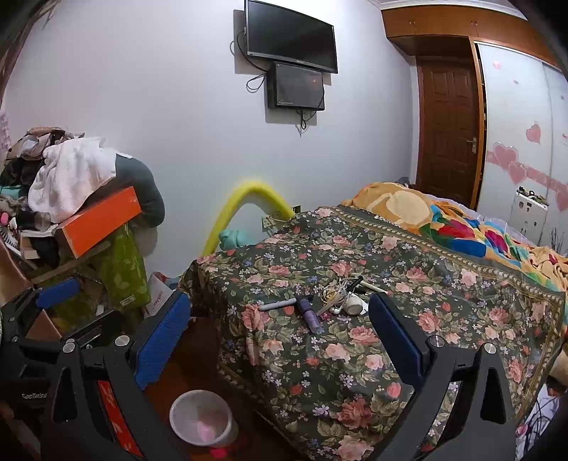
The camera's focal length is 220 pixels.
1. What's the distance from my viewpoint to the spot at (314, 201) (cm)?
161.3
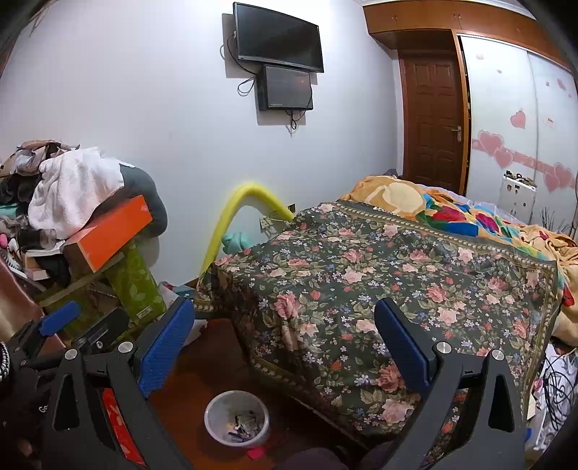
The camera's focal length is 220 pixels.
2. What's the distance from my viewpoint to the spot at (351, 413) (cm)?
31.4
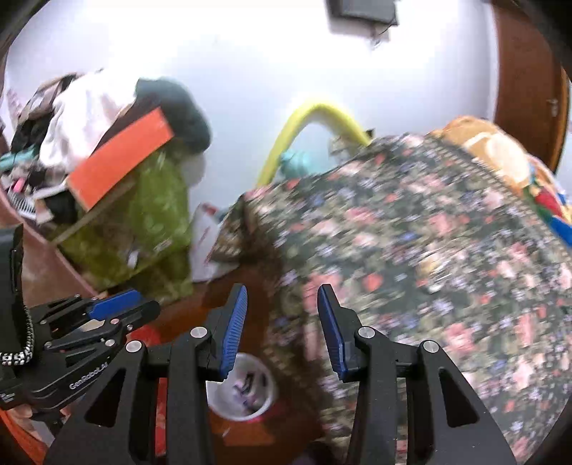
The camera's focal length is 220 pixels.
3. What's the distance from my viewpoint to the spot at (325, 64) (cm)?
79.5
